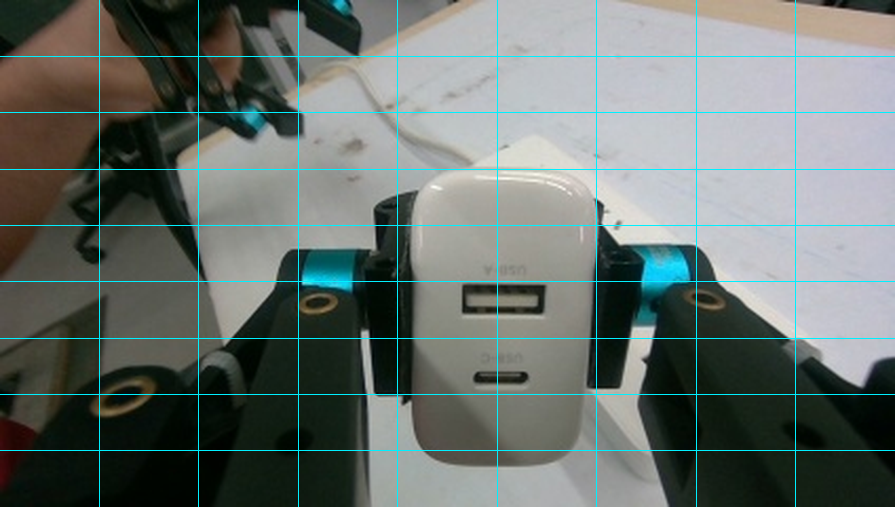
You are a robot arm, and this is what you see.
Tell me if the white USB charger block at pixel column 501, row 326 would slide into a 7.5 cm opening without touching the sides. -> Yes
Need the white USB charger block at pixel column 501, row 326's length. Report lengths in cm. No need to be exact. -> It measures roughly 6 cm.
